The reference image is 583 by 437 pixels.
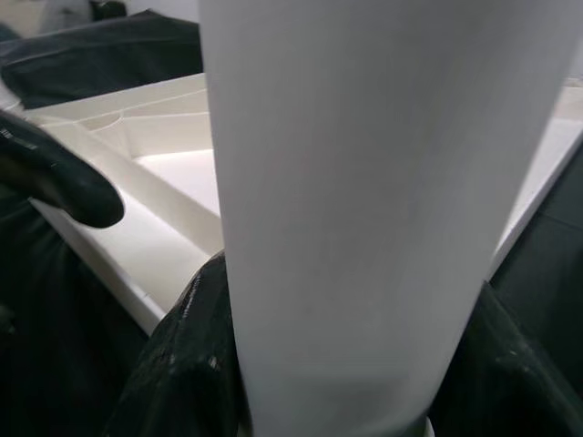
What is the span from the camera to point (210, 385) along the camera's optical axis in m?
0.055

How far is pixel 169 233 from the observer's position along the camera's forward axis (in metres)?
0.217

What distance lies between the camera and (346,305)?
0.170 feet

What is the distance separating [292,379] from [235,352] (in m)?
0.011

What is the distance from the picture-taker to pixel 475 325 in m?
0.060

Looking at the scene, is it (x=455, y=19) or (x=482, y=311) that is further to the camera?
(x=482, y=311)

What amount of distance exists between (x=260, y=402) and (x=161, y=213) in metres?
0.183

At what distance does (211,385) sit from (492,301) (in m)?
0.048

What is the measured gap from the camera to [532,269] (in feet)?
0.612

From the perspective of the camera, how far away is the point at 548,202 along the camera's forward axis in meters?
0.241

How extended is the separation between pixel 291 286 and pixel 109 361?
0.139 m

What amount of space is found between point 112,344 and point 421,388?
0.484 ft

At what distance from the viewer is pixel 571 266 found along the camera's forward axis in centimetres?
18.8

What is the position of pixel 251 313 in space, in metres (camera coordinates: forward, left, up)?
(0.056, 0.006, -0.015)

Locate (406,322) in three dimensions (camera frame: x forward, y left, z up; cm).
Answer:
(5.3, -1.7, -1.6)

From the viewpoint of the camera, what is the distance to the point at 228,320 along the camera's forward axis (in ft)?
0.205

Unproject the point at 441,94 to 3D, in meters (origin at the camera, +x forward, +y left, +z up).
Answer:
(0.044, -0.018, 0.014)

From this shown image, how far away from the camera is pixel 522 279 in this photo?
18.0 cm

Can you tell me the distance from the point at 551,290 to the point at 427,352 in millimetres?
158
